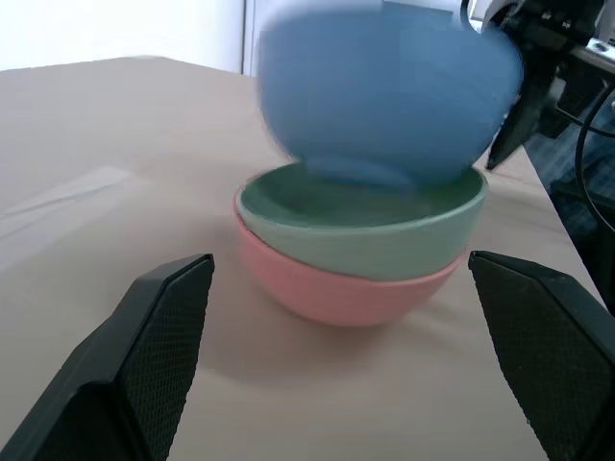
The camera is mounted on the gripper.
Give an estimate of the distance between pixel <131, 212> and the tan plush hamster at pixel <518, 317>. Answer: This photo doesn't show any tan plush hamster.
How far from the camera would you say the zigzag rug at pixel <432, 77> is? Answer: I don't see the zigzag rug anywhere in the frame.
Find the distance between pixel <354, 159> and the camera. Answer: It's roughly 19.6 centimetres from the lens.
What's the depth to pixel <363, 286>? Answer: It's about 15.6 centimetres away.
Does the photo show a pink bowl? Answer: Yep.
